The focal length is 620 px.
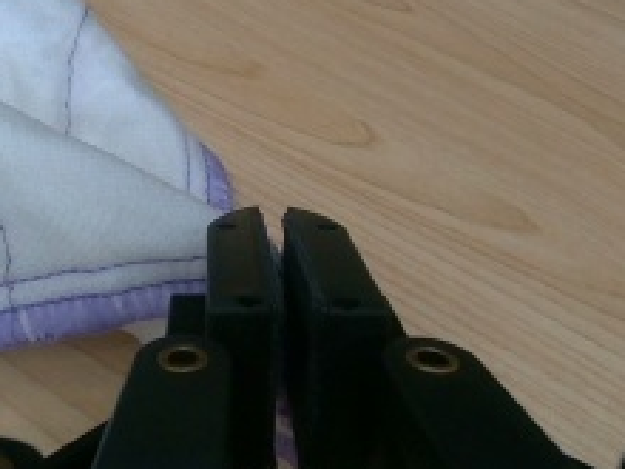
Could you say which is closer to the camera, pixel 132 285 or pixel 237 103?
pixel 132 285

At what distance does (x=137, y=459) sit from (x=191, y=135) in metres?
0.114

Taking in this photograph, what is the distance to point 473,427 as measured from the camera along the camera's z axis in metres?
0.064

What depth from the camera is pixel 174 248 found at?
0.376 feet

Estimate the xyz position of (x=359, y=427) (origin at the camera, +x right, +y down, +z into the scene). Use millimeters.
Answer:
(6, 25, 81)

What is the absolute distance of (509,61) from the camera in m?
0.221

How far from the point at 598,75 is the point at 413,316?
122 mm

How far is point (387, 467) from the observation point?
0.076m

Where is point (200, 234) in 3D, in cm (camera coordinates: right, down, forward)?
(-2.2, 0.0, 11.7)

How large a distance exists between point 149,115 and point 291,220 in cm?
6.5

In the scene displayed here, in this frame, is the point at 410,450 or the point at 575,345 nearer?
the point at 410,450

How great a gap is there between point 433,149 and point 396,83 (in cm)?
2.7

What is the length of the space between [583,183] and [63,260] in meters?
0.153

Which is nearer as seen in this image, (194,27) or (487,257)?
(487,257)

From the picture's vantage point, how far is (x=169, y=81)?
0.184m

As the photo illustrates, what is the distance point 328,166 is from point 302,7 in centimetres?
7.0

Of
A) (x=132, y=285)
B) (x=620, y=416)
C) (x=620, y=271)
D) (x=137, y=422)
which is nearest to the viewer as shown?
(x=137, y=422)

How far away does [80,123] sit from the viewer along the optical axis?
15.0 centimetres

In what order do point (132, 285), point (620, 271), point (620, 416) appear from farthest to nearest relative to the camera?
1. point (620, 271)
2. point (620, 416)
3. point (132, 285)

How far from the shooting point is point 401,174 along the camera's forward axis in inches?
7.22

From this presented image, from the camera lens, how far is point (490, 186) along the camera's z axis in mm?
188

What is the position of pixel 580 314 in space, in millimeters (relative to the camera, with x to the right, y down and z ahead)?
(67, 20, 171)

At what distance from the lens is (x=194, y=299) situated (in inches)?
3.57
